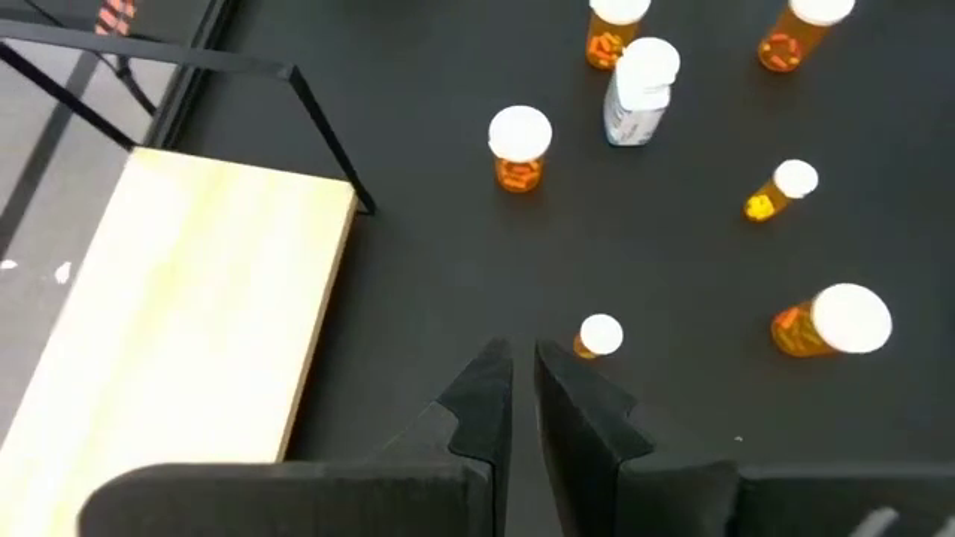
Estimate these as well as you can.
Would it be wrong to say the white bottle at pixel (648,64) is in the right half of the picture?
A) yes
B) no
B

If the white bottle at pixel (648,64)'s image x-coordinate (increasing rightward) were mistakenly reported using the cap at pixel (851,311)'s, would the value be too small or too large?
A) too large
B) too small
A

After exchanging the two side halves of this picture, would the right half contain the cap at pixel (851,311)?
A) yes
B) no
B

